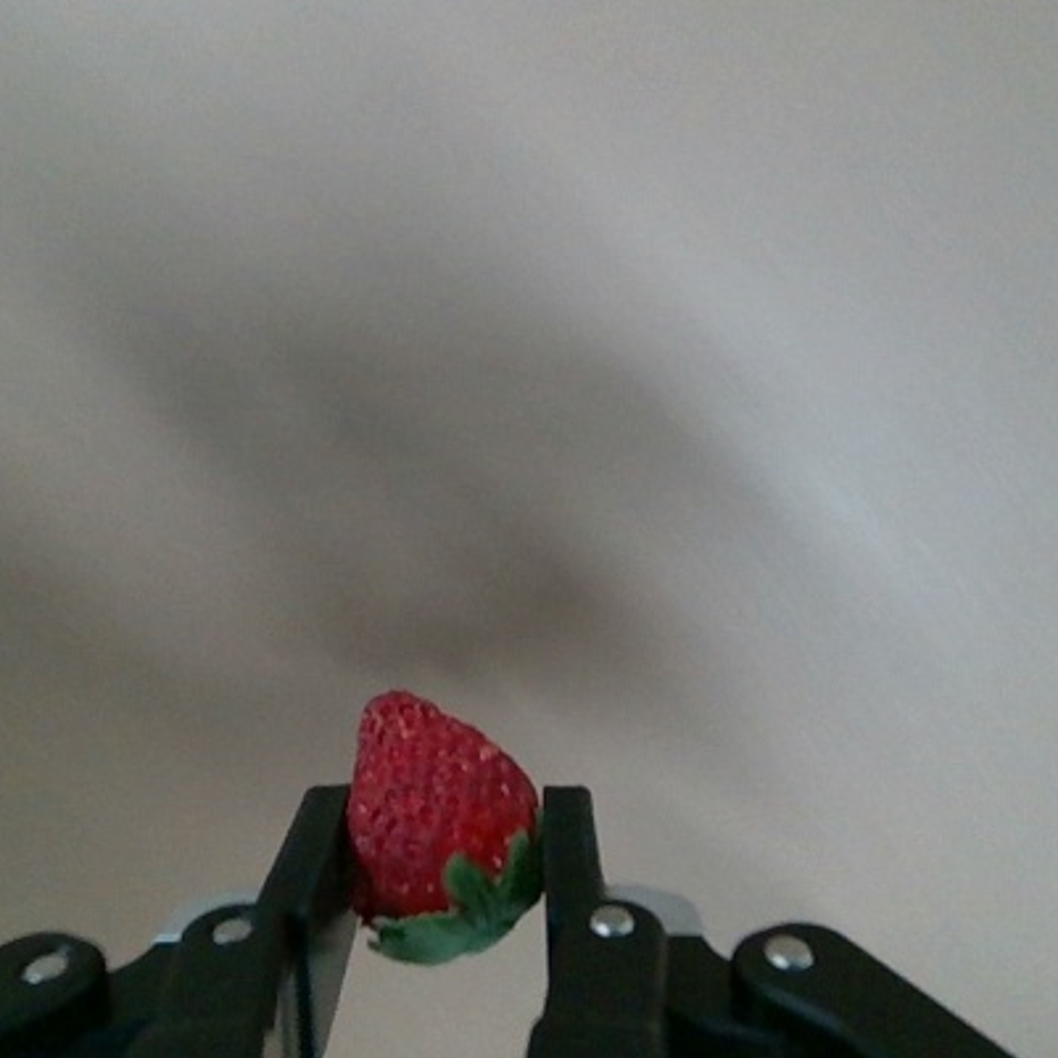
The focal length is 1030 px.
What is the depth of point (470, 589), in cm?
22.9
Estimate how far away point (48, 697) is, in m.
0.24
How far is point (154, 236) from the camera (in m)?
0.23
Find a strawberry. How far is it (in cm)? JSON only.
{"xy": [441, 816], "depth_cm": 14.1}
